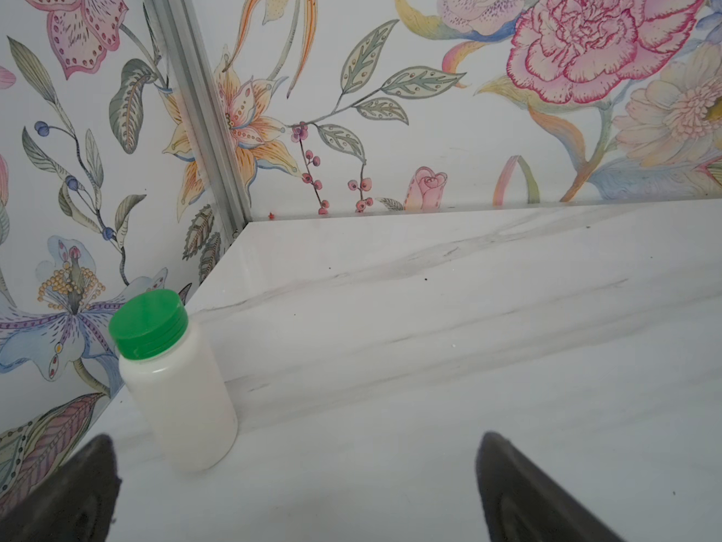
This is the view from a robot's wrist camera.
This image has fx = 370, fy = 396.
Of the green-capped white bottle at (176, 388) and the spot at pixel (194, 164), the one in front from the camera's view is the green-capped white bottle at (176, 388).
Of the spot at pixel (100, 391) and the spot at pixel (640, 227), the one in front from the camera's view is the spot at pixel (100, 391).
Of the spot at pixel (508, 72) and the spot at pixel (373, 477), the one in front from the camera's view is the spot at pixel (373, 477).
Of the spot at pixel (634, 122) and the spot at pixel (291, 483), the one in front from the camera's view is the spot at pixel (291, 483).
